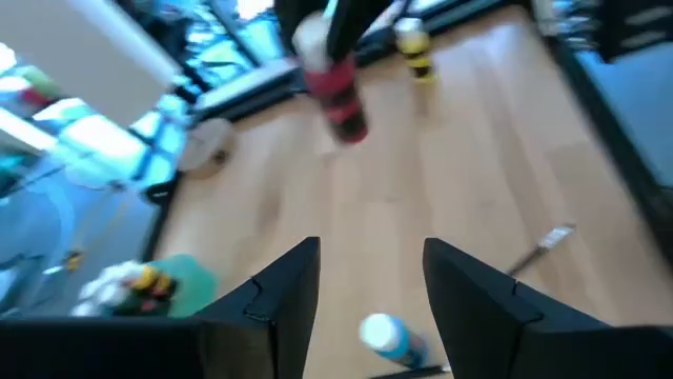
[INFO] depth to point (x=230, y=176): 66.2cm
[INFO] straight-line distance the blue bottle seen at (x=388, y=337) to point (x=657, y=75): 41.3cm
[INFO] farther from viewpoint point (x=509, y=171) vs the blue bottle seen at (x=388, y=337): point (x=509, y=171)
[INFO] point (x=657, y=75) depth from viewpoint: 37.5cm
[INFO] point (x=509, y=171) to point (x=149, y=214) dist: 250.5cm
